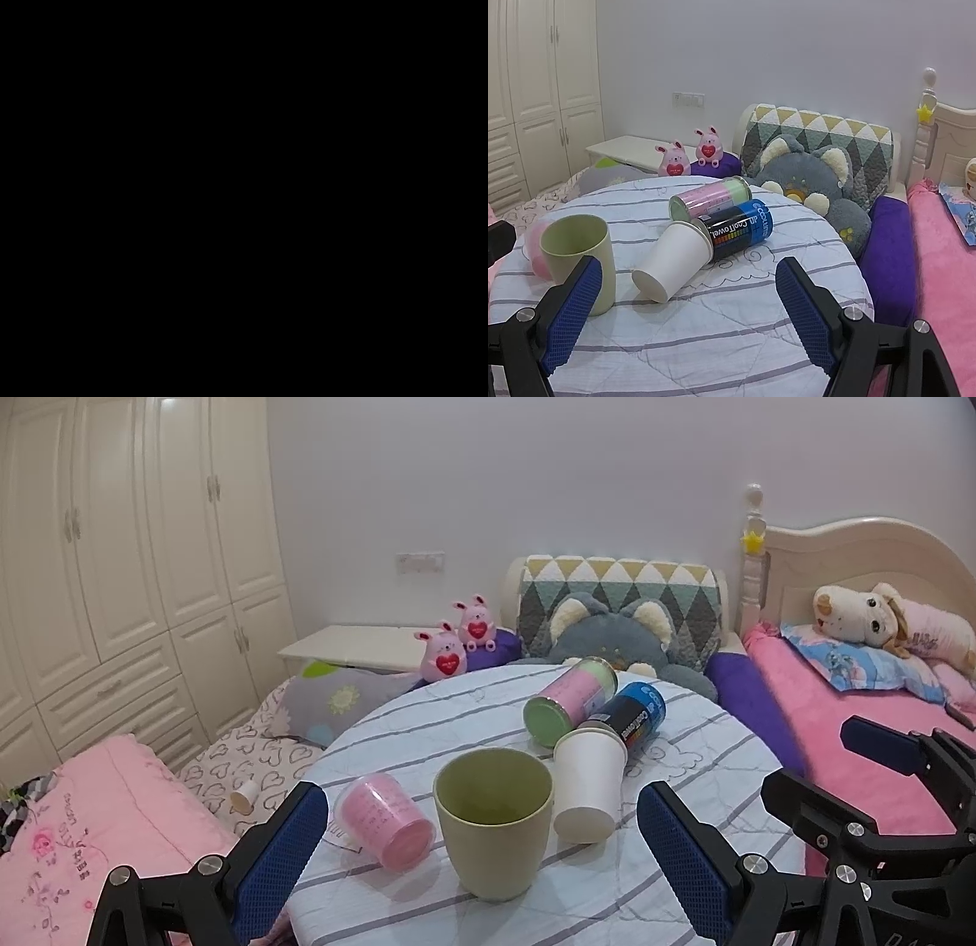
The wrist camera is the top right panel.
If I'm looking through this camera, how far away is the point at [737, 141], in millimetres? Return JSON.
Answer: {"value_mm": 1236}
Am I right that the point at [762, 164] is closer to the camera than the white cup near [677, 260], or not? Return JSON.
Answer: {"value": false}
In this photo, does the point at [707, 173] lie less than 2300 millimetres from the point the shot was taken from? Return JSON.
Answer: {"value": true}
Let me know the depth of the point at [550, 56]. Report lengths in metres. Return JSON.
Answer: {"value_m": 1.413}
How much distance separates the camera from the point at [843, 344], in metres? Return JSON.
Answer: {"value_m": 0.070}
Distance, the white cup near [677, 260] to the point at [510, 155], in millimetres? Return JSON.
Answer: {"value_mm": 1856}
